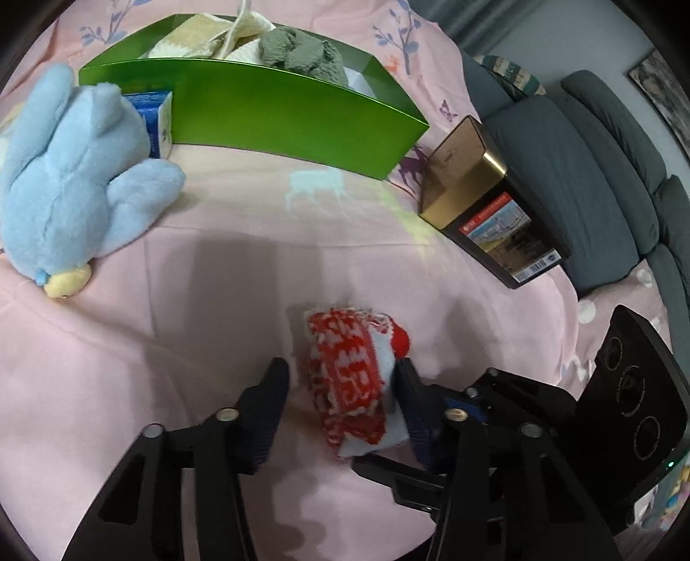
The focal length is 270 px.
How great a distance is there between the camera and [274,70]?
0.113m

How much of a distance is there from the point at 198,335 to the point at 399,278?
135mm

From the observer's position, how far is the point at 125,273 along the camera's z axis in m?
0.103

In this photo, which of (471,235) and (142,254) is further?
(471,235)

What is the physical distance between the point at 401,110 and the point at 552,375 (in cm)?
37.5

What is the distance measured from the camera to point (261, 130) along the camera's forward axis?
0.515 ft

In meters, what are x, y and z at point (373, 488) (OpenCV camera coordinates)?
(0.017, 0.103, 0.113)

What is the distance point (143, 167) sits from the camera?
0.271 feet

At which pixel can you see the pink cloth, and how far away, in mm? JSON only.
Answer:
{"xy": [216, 302], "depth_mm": 122}

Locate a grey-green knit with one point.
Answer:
(302,52)

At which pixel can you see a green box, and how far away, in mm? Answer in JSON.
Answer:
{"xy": [280, 115], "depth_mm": 148}

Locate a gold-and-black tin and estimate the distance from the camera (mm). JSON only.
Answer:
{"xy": [487, 203], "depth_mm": 189}

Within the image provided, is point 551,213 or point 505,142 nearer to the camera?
point 551,213

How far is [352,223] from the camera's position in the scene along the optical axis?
187 millimetres

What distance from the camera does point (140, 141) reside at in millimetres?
85

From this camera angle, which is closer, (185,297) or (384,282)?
(185,297)

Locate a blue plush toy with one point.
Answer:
[72, 189]

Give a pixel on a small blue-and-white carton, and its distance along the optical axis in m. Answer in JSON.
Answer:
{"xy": [158, 122], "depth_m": 0.101}

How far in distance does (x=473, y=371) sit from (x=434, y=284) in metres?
0.076

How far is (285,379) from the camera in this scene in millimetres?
102

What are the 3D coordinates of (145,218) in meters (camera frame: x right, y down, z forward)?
(-0.101, -0.039, 0.104)

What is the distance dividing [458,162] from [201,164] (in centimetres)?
20.9

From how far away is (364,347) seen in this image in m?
0.104
